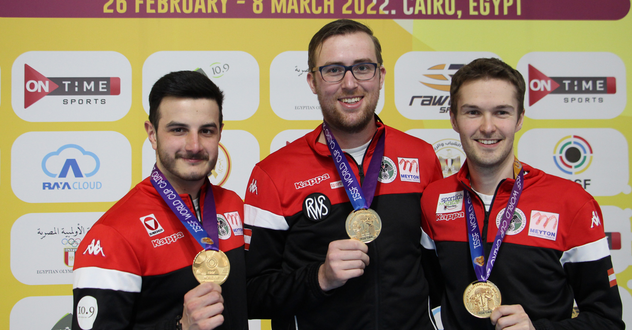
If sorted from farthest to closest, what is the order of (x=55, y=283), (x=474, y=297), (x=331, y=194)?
(x=55, y=283) > (x=331, y=194) > (x=474, y=297)

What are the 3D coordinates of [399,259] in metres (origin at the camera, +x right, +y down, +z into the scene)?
(0.33, 0.38, 1.67)

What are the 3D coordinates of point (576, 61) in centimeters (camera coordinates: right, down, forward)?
(197, -79, 322)

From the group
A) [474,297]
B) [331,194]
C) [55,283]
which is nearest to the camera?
[474,297]

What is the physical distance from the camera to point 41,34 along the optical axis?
9.56 ft

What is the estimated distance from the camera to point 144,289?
1477mm

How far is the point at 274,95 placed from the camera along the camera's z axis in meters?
3.03

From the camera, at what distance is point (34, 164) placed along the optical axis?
113 inches

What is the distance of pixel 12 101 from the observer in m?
2.89

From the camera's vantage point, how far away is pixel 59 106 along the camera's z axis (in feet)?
9.57

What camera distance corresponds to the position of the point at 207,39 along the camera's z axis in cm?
299

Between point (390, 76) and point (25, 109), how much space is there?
260cm

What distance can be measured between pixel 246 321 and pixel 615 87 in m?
3.22

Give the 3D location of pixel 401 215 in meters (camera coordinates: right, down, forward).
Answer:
(0.35, 0.21, 1.71)

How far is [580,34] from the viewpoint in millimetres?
3216

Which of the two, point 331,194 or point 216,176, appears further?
point 216,176

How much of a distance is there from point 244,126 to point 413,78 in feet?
4.21

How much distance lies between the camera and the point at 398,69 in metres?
3.09

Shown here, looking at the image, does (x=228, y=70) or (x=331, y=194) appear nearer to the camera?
(x=331, y=194)

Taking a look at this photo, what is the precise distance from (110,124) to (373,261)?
2.24 m

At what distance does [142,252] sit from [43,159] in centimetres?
195

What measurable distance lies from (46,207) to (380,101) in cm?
248

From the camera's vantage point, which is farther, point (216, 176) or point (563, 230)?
point (216, 176)
